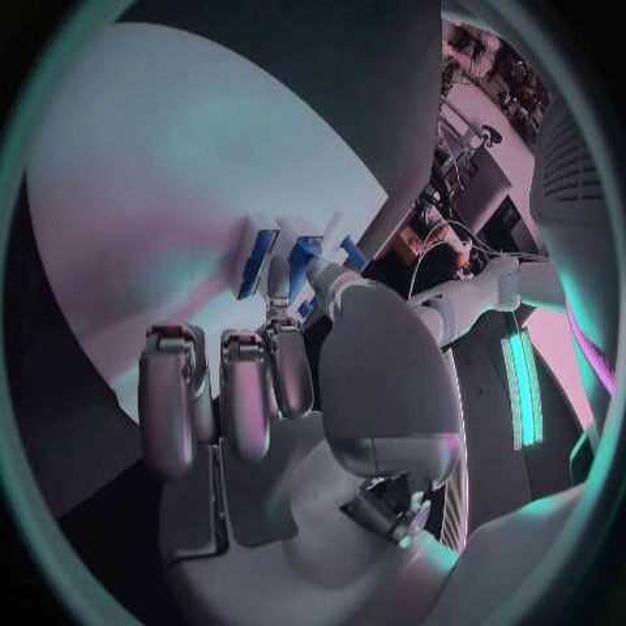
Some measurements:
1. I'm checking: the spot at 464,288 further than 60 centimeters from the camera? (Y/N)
N
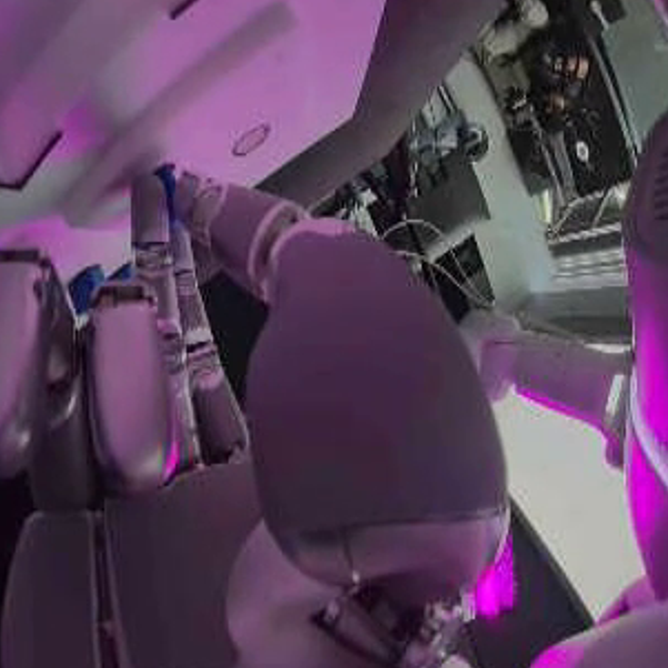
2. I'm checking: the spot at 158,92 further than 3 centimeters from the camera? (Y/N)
Y
